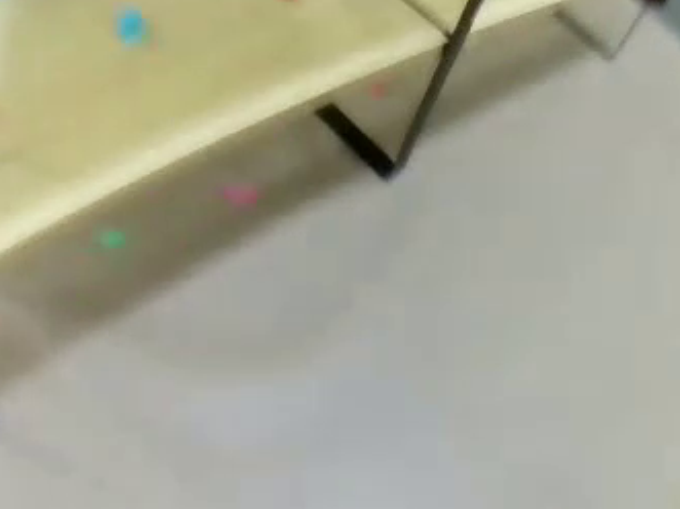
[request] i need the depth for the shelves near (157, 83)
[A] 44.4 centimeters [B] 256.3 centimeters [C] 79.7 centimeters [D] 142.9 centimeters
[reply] A
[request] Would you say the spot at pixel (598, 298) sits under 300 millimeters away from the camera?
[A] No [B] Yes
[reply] A
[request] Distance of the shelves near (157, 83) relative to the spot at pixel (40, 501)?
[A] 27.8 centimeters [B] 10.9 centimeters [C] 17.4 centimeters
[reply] A
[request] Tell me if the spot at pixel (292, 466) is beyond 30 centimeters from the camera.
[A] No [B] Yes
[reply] B
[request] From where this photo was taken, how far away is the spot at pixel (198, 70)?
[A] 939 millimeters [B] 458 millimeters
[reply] B
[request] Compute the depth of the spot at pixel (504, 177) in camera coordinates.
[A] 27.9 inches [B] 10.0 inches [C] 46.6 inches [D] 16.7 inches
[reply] A
